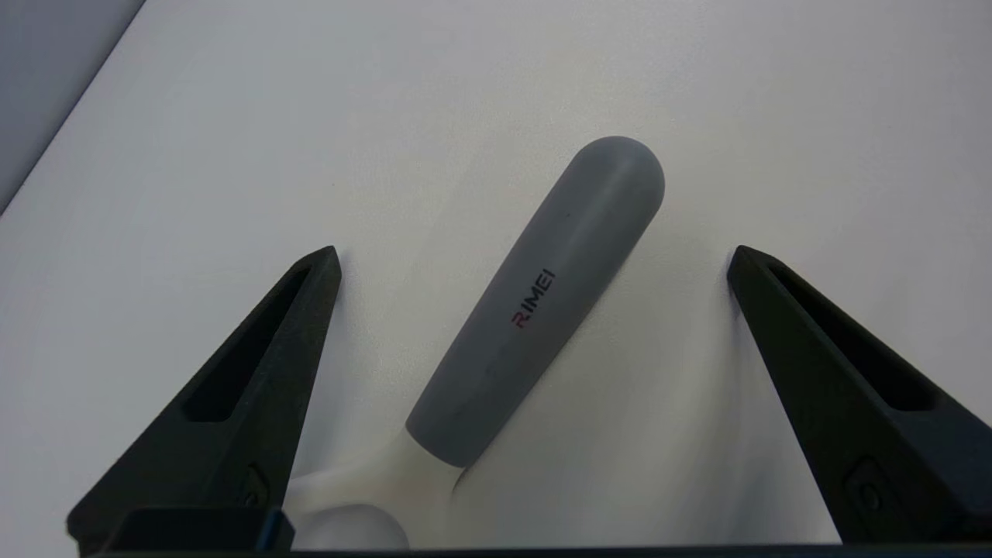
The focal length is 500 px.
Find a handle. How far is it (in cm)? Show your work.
Location: (597, 210)
Edge pixels: (432, 454), (642, 145)
Size in the image = sqrt((642 - 432)^2 + (454 - 145)^2) = 374 px
True size: about 8.8 cm
Distance = focal length * true size / size in the image = 500 * 8.8 / 374 = 11.8 cm
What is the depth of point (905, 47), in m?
0.143
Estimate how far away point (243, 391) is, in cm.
8.3
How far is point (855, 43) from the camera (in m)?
0.144
